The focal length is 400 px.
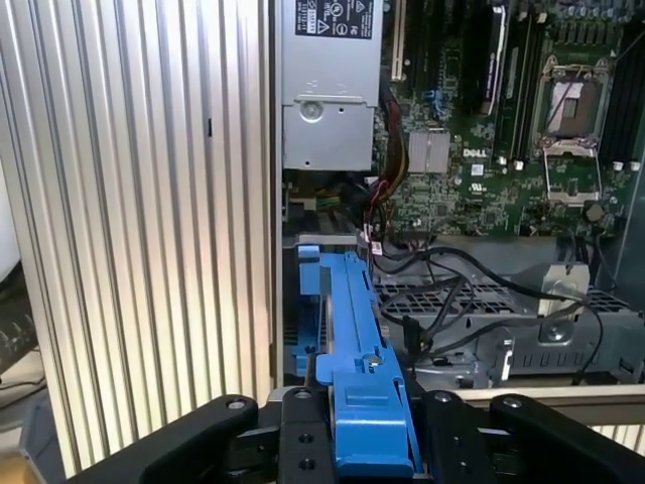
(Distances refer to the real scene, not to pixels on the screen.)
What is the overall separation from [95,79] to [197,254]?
0.217 m

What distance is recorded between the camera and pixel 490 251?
0.488 meters

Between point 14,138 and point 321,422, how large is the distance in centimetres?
52.1

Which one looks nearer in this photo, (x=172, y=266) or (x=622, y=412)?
(x=622, y=412)

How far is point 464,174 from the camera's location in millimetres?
448

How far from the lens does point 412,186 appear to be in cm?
44.8

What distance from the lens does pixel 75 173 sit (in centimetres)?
45.4

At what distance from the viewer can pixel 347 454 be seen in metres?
0.093

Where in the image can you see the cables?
(448, 303)

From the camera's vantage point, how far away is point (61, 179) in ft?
1.511

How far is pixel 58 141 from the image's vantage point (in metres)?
0.443

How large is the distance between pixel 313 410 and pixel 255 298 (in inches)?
16.45

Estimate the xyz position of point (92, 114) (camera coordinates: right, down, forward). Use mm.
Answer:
(-248, -144, 427)

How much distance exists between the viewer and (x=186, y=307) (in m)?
0.502

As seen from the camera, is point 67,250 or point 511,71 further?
point 67,250

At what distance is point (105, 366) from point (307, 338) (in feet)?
0.994

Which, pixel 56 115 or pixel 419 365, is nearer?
pixel 419 365

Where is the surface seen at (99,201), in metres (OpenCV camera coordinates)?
(-0.260, -0.054, 0.462)
